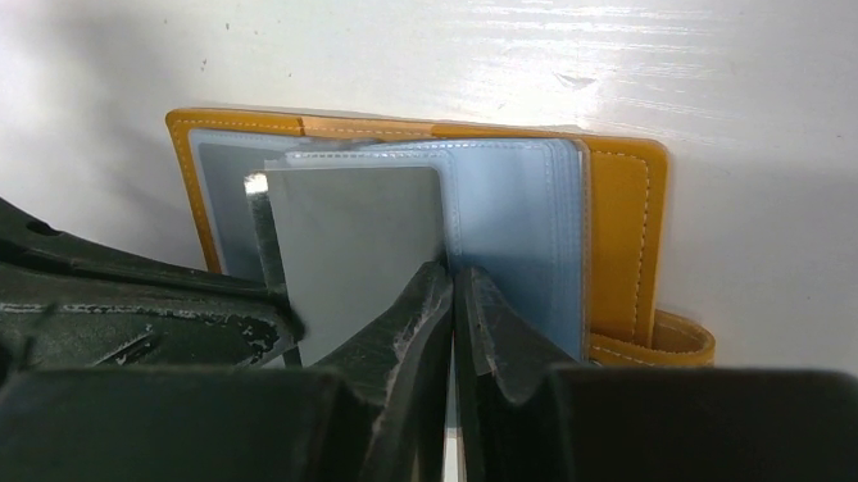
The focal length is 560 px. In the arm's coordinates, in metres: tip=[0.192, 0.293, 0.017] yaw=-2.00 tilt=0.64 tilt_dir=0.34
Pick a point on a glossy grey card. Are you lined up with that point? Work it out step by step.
Glossy grey card: pixel (349, 221)
Spot straight below the gripper: (454, 276)
Offset right in the picture ≈ -0.032 m
Offset up in the picture ≈ 0.011 m
Picture right, in the arm's axes = (cos(yaw), sin(yaw)) = (cos(-2.00), sin(-2.00)) = (-0.416, -0.909)
Picture up, in the arm's axes = (-sin(yaw), cos(yaw)) = (0.909, -0.416)
Move = offset right * picture right + offset up * picture up = -0.032 * (-0.416, -0.909) + 0.011 * (0.909, -0.416) = (0.023, 0.025) m
Target = tip + move = (0.192, 0.293) + (0.023, 0.025) = (0.215, 0.318) m
Distance to move = sqrt(0.023^2 + 0.025^2) = 0.034 m
Lined up (within 0.02 m)? 0.034 >= 0.02, so no
